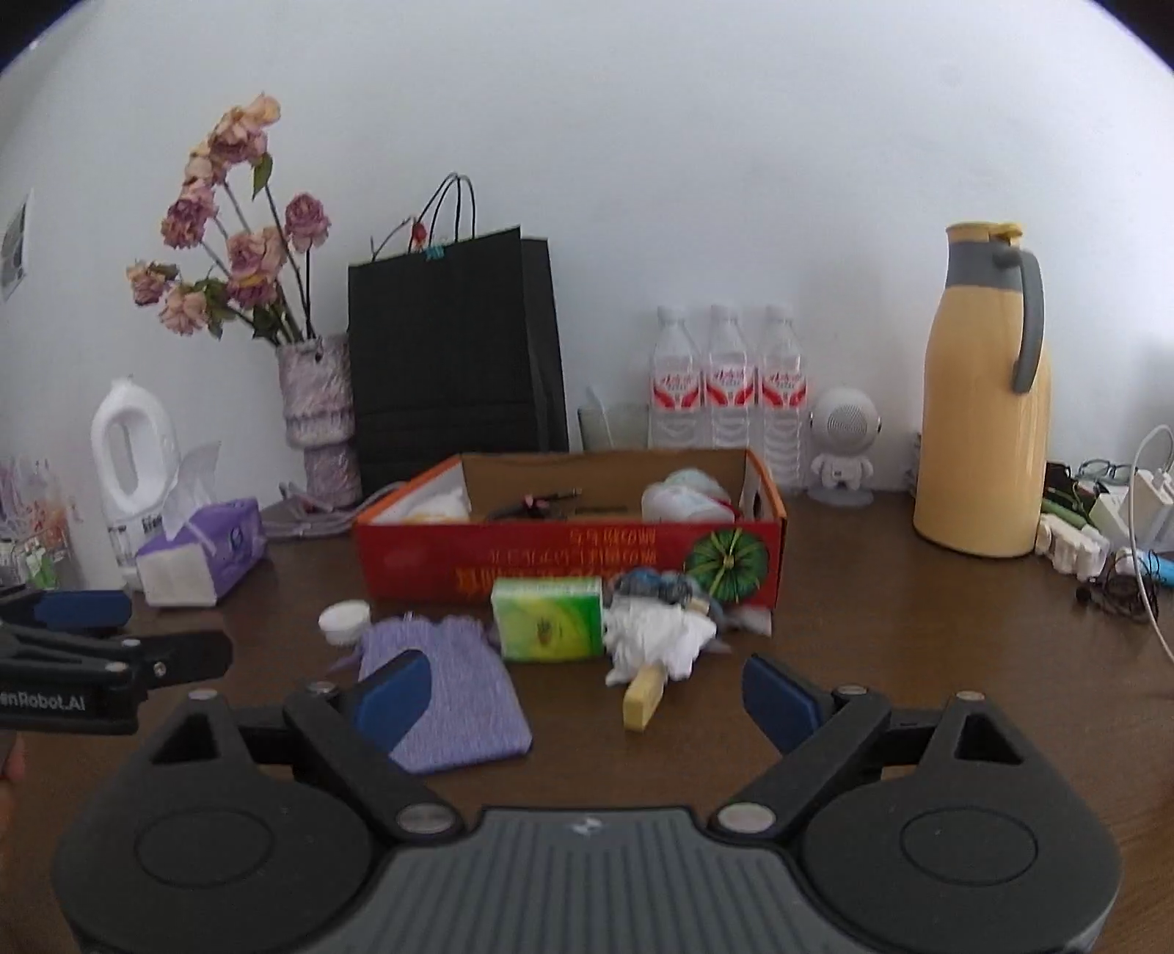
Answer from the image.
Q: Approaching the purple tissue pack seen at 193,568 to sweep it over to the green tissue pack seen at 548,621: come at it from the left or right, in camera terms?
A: left
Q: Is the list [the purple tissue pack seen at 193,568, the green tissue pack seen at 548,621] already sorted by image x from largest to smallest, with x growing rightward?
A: no
